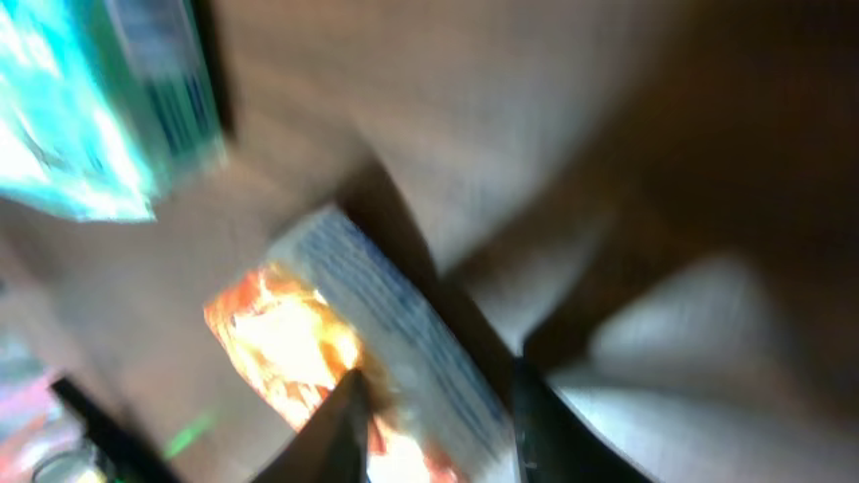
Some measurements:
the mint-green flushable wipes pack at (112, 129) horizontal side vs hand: left
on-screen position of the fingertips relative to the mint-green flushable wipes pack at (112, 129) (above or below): below
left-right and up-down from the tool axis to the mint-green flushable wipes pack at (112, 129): left by 0.068 metres and up by 0.054 metres
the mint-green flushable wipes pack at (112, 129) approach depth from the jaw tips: 0.022 metres
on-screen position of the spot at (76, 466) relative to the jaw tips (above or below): below
